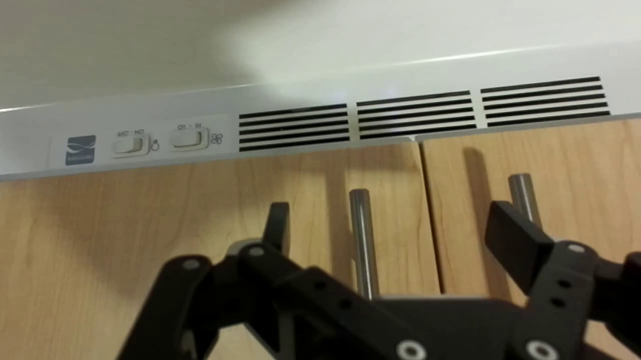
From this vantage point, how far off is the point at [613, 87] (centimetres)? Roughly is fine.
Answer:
Maybe 25 centimetres.
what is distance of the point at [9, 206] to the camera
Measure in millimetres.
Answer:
The point at [9, 206] sits about 265 millimetres away.
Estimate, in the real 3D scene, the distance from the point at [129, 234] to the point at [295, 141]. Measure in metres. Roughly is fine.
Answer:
Best guess: 0.13 metres.
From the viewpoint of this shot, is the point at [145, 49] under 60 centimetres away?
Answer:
yes
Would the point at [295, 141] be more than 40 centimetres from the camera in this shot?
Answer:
no
